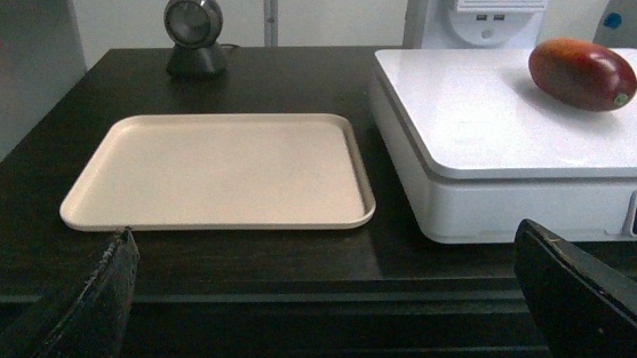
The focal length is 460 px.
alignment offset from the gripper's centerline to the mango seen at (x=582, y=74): 0.264 meters to the right; 0.084 meters down
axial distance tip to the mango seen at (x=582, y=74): 0.307 meters
